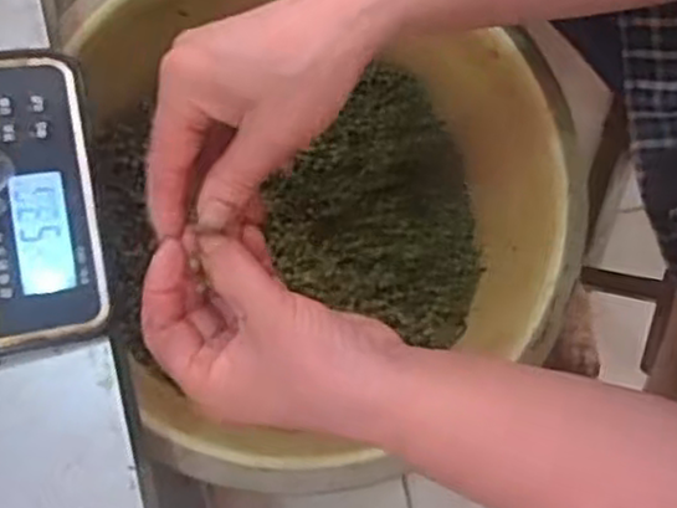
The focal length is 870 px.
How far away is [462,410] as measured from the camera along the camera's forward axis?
366 mm

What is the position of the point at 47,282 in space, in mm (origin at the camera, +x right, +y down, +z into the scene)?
(-143, 13, 439)

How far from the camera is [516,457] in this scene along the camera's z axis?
0.355m

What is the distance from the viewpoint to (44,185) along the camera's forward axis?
1.471 feet

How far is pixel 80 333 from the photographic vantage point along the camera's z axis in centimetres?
44.0

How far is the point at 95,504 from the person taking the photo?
45.9 centimetres

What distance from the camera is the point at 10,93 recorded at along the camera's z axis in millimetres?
450

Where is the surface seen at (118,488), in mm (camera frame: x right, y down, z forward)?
(-110, 117, 456)

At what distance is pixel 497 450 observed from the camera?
1.171 feet

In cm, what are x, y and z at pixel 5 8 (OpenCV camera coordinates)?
(-18.1, -13.5, 47.6)

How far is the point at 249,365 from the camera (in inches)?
15.39

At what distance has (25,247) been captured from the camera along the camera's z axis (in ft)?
1.444
